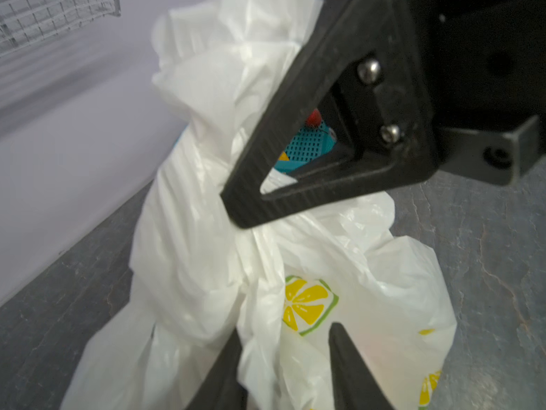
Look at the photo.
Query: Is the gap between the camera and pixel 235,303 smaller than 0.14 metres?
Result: yes
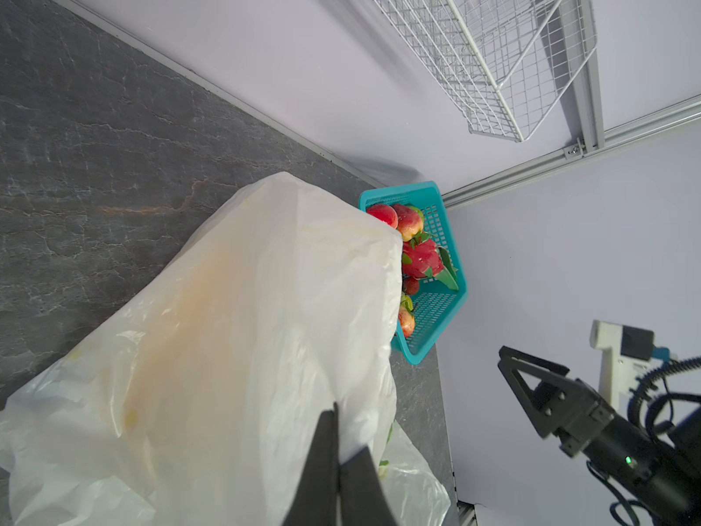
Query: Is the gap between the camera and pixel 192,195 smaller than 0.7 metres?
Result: yes
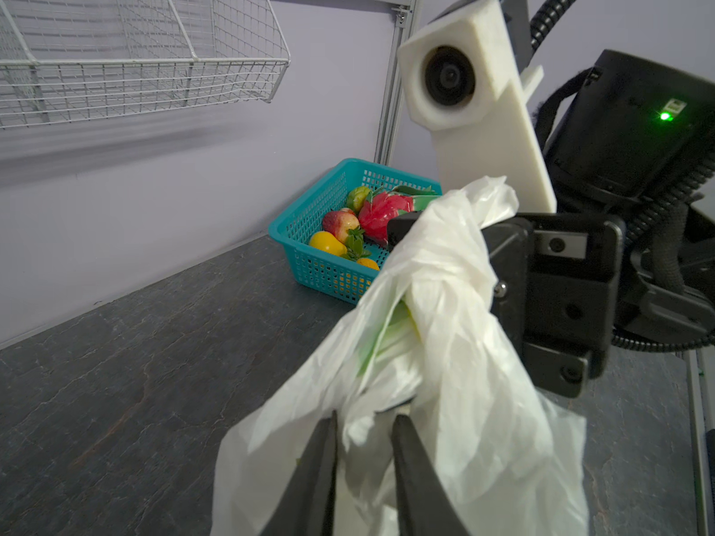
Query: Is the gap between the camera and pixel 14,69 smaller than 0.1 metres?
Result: no
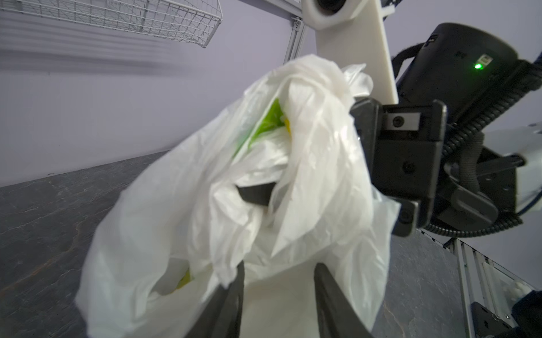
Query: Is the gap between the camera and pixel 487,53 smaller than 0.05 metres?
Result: no
